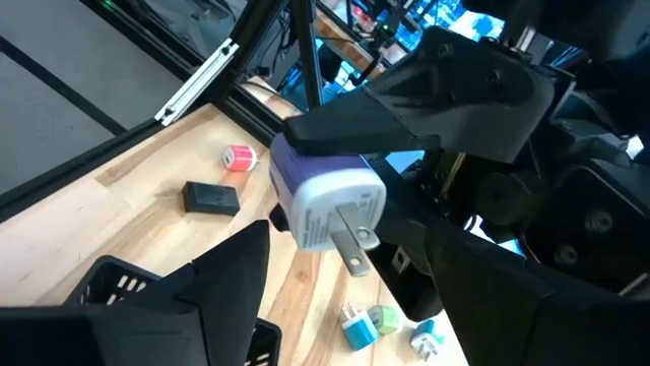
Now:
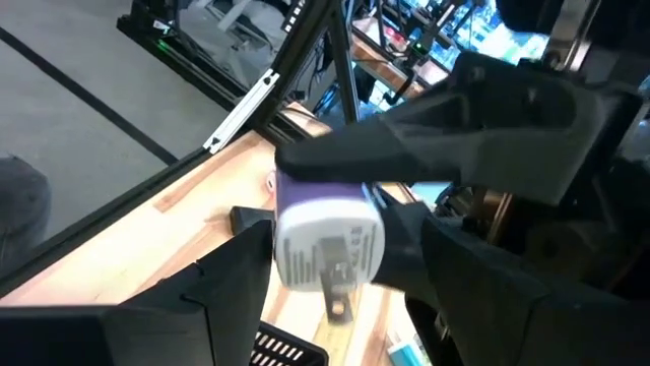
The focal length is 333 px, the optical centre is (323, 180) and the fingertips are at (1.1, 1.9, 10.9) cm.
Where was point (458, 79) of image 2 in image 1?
[427, 52]
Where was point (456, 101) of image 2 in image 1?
[426, 73]
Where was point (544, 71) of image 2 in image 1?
[502, 51]
